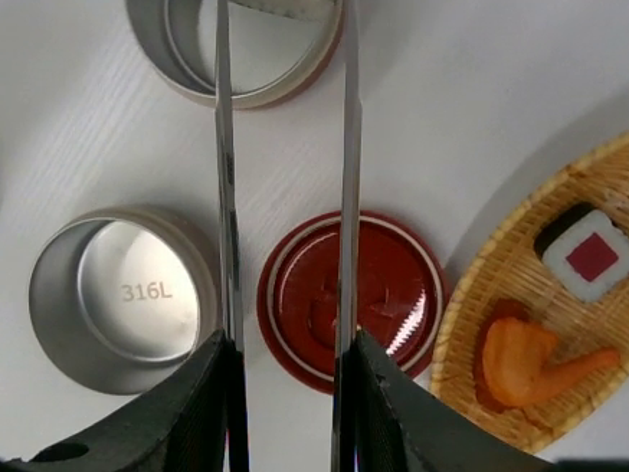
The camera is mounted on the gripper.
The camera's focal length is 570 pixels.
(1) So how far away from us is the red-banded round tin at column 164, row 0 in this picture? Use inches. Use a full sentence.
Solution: The camera is separated from the red-banded round tin at column 164, row 0 by 12.5in.
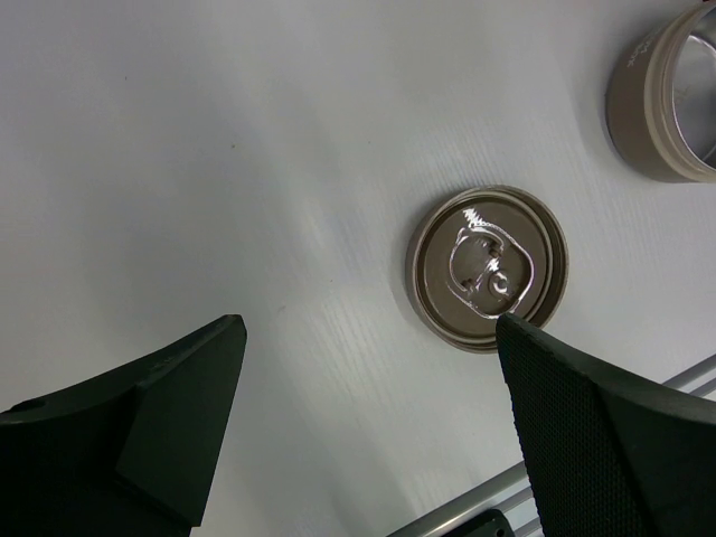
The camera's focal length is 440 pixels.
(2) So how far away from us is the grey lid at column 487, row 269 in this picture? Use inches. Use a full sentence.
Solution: The camera is separated from the grey lid at column 487, row 269 by 12.1in.
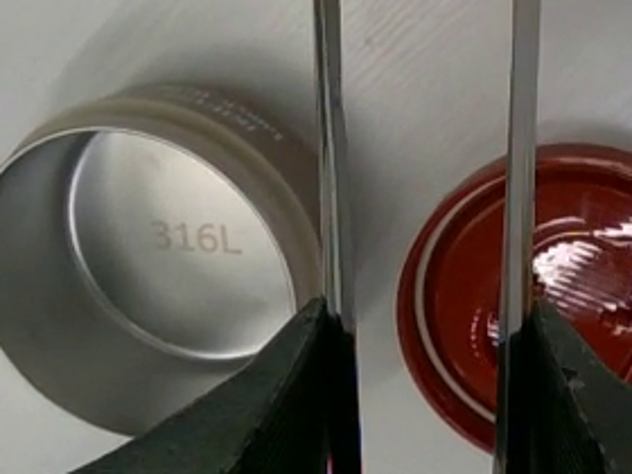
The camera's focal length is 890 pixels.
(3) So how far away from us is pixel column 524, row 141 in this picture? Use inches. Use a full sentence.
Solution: The camera is separated from pixel column 524, row 141 by 10.9in.
